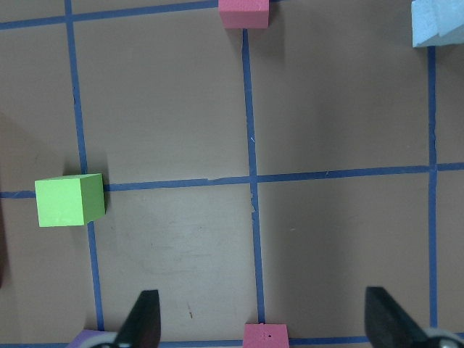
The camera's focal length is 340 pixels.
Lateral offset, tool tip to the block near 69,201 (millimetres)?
222 mm left to line up with the block near 69,201.
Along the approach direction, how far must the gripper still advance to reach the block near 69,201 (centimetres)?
Something like 26.4 cm.
